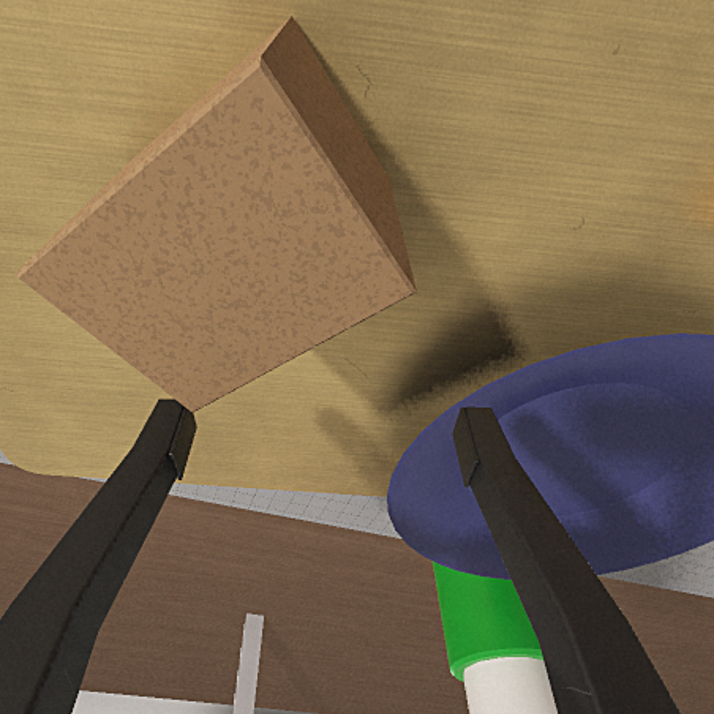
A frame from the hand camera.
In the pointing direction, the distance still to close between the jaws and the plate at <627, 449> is 1.7 inches.
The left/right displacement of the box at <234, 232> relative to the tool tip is 0.6 inches to the left.
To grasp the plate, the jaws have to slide right.
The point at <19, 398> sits 5.7 inches from the gripper's fingertips.
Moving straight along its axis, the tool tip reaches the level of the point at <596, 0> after 2.0 inches.
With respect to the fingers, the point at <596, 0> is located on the right.
